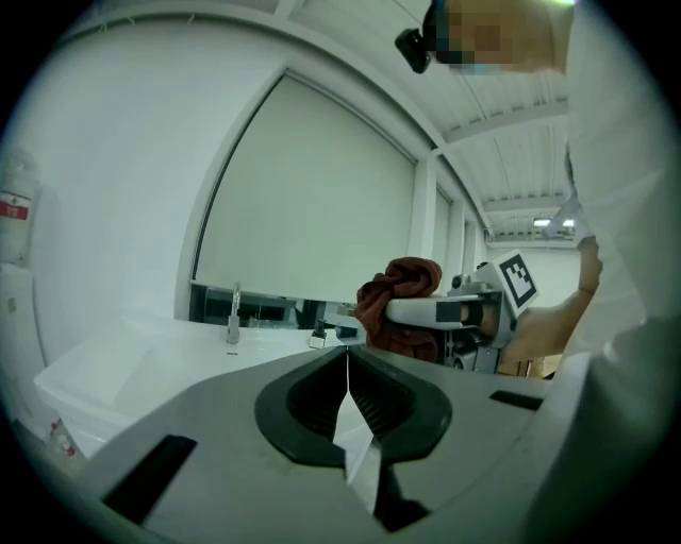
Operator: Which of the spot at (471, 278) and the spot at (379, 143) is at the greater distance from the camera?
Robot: The spot at (379, 143)
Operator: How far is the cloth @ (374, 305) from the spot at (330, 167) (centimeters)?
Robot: 112.6 centimetres
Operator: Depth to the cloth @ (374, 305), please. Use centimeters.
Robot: 16.6 centimetres
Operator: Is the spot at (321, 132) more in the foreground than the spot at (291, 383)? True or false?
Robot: False
